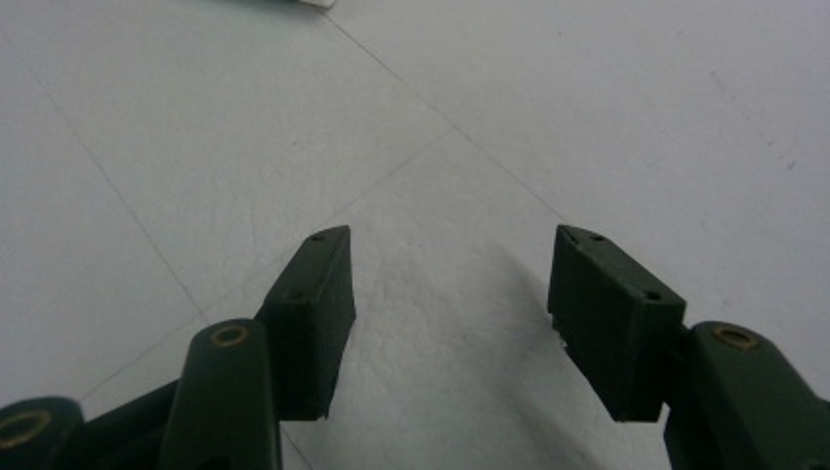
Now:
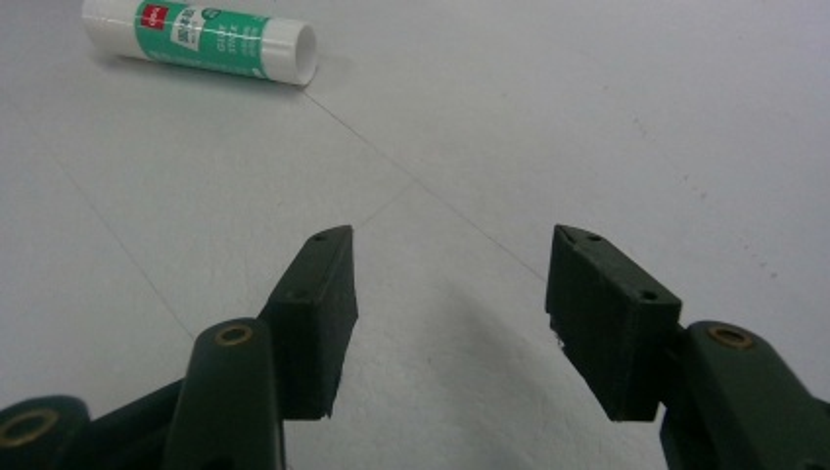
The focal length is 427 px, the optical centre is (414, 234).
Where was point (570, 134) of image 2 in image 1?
[636, 84]
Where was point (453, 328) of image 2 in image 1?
[493, 300]
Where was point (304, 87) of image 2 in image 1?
[327, 9]
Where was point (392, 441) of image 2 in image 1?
[418, 427]
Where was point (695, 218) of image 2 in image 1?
[780, 192]
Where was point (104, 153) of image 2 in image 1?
[90, 71]
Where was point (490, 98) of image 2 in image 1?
[543, 37]
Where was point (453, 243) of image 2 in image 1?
[495, 202]
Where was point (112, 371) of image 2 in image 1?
[93, 324]
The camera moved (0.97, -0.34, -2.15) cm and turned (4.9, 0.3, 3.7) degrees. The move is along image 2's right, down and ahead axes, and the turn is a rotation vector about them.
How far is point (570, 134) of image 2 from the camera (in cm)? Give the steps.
Match in image 1: (636, 84)
Lens distortion: small
Without the rotation = (636, 84) rotated by (-4.9, -0.3, -3.7) degrees = (619, 111)
Disparity in x = 619 - 570 = 49 px
Pixels from centre = 619 - 414 = 205 px
Depth = (focal length * move right - pixels from centre * move ahead) / disparity = (427 * 0.97 - 205 * (-2.15)) / 49 = (414.19 - (-440.75)) / 49 = 854.94 / 49 = 17.4 cm
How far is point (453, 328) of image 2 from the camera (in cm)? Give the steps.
Match in image 1: (493, 300)
Lens distortion: small
Without the rotation = (493, 300) rotated by (-4.9, -0.3, -3.7) degrees = (497, 333)
Disparity in x = 497 - 453 = 44 px
Pixels from centre = 497 - 414 = 83 px
Depth = (focal length * move right - pixels from centre * move ahead) / disparity = (427 * 0.97 - 83 * (-2.15)) / 44 = (414.19 - (-178.45)) / 44 = 592.64 / 44 = 13.5 cm
